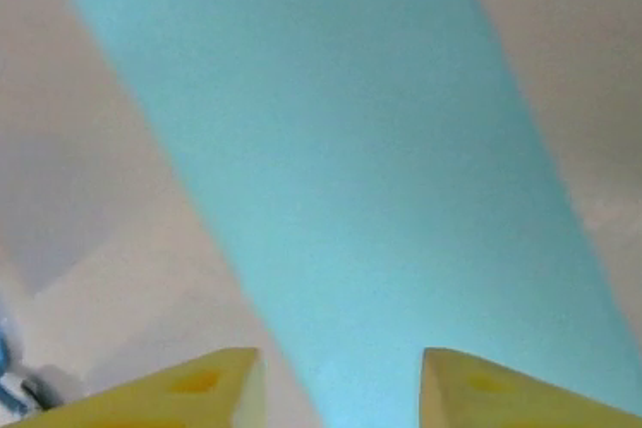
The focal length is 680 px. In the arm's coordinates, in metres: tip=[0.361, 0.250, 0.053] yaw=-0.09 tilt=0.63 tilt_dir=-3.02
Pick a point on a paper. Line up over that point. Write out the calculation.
Paper: pixel (337, 141)
Where the gripper would land: (475, 223)
Gap right in the image ≈ -0.030 m
Gap up in the image ≈ 0.005 m
Image right, in the arm's axes = (cos(yaw), sin(yaw)) = (cos(-0.09), sin(-0.09)) = (0.996, -0.090)
Image up, in the arm's axes = (-sin(yaw), cos(yaw)) = (0.090, 0.996)
Move = gap right * image right + gap up * image up = -0.030 * (0.996, -0.090) + 0.005 * (0.090, 0.996) = (-0.029, 0.008) m
Target = tip + move = (0.361, 0.250) + (-0.029, 0.008) = (0.332, 0.258) m
Length of the move = sqrt((-0.029)^2 + 0.008^2) = 0.030 m
Already lined up (within 0.02 m)? 0.030 >= 0.02, so no
